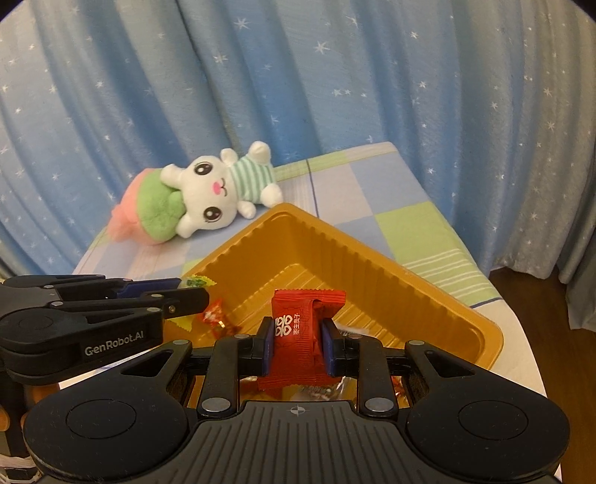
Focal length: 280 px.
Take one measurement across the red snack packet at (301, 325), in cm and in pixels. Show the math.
Actual size ≈ 5.0 cm
Edge pixels: (297, 385), (305, 289)
Size in the image = √((305 − 297)² + (385 − 289)²) = 96 px
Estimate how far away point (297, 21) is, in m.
0.39
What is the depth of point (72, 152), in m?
0.54
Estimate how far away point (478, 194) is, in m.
0.66
